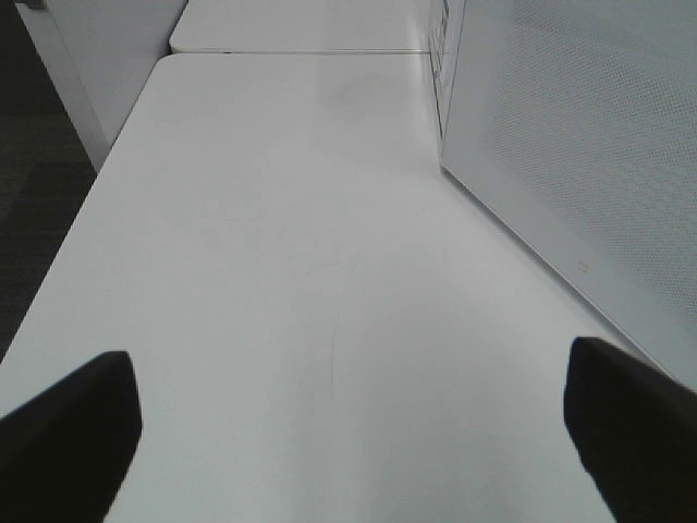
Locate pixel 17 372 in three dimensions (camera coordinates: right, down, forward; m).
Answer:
(-0.246, 0.100, 0.406)

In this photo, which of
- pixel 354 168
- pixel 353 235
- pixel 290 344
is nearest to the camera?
pixel 290 344

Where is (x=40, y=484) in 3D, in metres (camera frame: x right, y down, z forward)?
(-0.048, 0.039, 0.085)

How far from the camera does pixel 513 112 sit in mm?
420

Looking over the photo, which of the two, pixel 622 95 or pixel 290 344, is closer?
pixel 622 95

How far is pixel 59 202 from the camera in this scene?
1558mm

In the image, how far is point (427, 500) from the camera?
339 millimetres

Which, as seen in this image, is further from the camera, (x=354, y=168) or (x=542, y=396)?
(x=354, y=168)

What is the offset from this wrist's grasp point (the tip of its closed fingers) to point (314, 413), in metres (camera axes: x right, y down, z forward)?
(-0.023, 0.092, 0.258)

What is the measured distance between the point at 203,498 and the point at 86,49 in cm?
43.3

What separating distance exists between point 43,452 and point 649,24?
338 millimetres

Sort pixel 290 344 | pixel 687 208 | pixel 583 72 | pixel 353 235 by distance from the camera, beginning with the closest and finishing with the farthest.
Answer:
1. pixel 687 208
2. pixel 583 72
3. pixel 290 344
4. pixel 353 235

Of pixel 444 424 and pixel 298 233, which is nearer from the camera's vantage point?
pixel 444 424

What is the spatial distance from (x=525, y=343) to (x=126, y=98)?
50.4 centimetres

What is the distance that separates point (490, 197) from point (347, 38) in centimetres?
36.5

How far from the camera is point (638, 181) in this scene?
34.4cm

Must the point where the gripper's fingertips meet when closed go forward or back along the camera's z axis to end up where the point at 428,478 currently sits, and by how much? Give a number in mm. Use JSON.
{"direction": "forward", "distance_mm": 227}

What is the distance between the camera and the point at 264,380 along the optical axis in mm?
396

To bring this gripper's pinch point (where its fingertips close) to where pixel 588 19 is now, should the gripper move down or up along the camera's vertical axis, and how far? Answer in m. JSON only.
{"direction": "up", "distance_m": 0.165}

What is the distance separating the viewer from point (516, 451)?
1.178ft

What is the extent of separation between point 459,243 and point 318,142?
0.656 ft

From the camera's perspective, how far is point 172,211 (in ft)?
1.698

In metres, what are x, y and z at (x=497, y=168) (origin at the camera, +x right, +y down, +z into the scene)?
(0.130, -0.060, 0.463)

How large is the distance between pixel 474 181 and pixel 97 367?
0.436m

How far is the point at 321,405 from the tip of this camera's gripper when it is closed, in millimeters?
276

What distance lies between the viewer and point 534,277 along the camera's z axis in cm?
45.7

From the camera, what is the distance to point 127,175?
0.554 m
